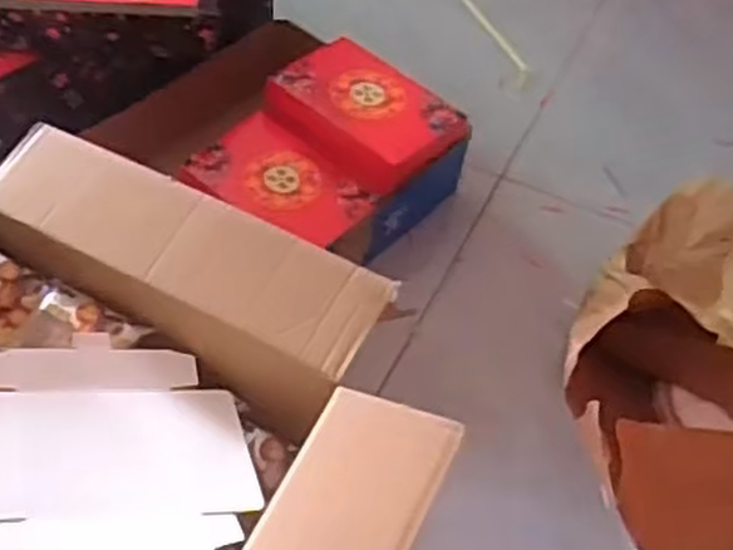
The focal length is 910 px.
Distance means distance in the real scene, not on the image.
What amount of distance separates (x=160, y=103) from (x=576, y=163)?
577 mm

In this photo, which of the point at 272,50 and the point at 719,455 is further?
the point at 272,50

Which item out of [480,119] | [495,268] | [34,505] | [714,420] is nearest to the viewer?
[34,505]

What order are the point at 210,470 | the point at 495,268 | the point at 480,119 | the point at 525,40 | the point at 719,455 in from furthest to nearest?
1. the point at 525,40
2. the point at 480,119
3. the point at 495,268
4. the point at 719,455
5. the point at 210,470

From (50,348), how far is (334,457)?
0.862ft

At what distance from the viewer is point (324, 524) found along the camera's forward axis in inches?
24.10

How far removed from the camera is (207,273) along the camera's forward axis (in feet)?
2.511

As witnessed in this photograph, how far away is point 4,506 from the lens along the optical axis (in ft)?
2.025

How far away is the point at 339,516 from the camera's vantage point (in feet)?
2.025

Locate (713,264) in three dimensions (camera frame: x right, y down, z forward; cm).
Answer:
(38.7, -1.1, 110.0)

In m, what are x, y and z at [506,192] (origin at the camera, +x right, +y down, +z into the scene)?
(0.172, -0.104, 1.201)

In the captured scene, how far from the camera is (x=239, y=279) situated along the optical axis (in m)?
0.763

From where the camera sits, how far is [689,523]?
804 millimetres

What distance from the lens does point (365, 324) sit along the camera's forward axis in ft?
2.468

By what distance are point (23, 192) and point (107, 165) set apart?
8.1 centimetres

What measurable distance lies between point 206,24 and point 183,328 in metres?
0.390

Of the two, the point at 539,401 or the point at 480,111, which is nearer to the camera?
the point at 539,401

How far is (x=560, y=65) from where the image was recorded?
1381mm

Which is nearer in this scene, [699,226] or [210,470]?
[210,470]

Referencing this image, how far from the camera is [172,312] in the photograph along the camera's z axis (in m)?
0.766

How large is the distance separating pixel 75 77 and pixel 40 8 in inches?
4.47

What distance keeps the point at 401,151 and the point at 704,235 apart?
1.224 feet

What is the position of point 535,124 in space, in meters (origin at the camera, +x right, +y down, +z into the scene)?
(0.224, -0.204, 1.294)
